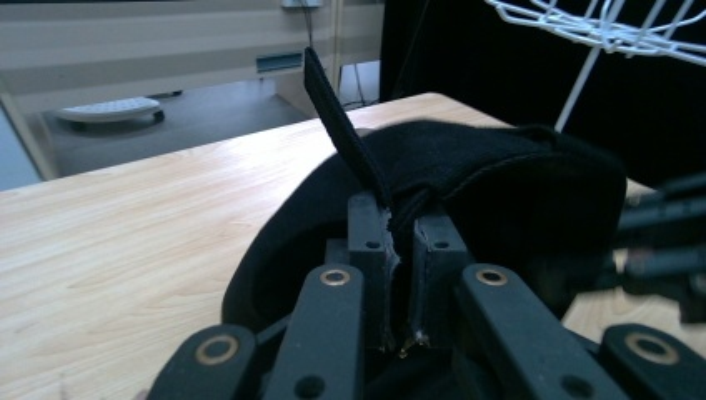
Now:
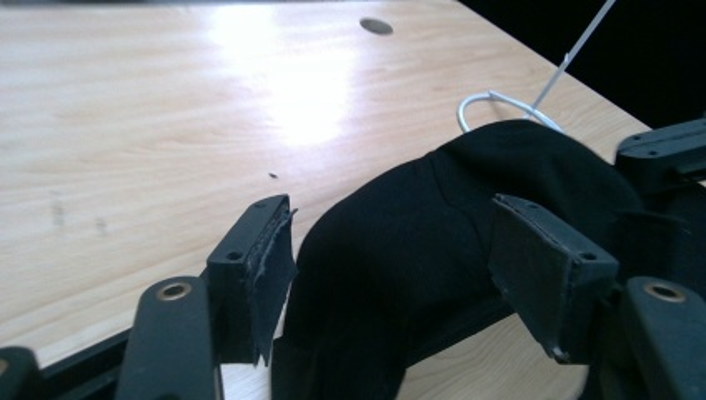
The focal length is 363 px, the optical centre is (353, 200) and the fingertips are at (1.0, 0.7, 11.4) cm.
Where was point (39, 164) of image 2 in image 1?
[49, 343]
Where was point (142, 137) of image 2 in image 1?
[147, 296]
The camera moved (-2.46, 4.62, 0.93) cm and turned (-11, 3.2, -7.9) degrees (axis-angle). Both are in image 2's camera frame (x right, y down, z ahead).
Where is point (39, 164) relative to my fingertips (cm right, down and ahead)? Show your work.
Same point in image 1: (49, 343)
Lens distortion: small
Corrected for the turn = (49, 343) rotated by (11, -3.2, 7.9) degrees = (15, 229)
Shift in y = 229 − 164 = 65 px
Pixels from centre = 229 − 200 = 29 px
Depth = (focal length × move down − pixels from centre × move ahead) ÷ shift = (363 × 4.62 − 29 × 0.93) ÷ 65 = (1677.06 − 26.97) ÷ 65 = 1650.09 ÷ 65 = 25.4 cm
Right of the camera ≈ -22.3 cm
Down from the camera ≈ -2.6 cm
From the fingertips = (right, down, depth) − fingertips = (-22.3, -2.6, 25.4) − (1.0, 0.7, 11.4) = (-23.3, -3.3, 14.0) cm
Between the fingers? no
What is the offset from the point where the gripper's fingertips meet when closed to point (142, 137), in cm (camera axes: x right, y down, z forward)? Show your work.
Same point in image 1: (147, 296)
Lens distortion: small
Corrected for the turn = (147, 296) rotated by (11, -3.2, 7.9) degrees = (118, 196)
Shift in y = 196 − 137 = 59 px
Pixels from centre = 196 − 200 = -4 px
Depth = (focal length × move down − pixels from centre × move ahead) ÷ shift = (363 × 4.62 − (-4) × 0.93) ÷ 59 = (1677.06 − (-3.72)) ÷ 59 = 1680.78 ÷ 59 = 28.5 cm
Right of the camera = (x − centre x) × depth ÷ focal length = (142 − 353) × 28.5 ÷ 363 = -16.6 cm
Down from the camera = (y − centre y) × depth ÷ focal length = (137 − 200) × 28.5 ÷ 363 = -4.9 cm
From the fingertips = (right, down, depth) − fingertips = (-16.6, -4.9, 28.5) − (1.0, 0.7, 11.4) = (-17.6, -5.6, 17.1) cm
Between the fingers? no
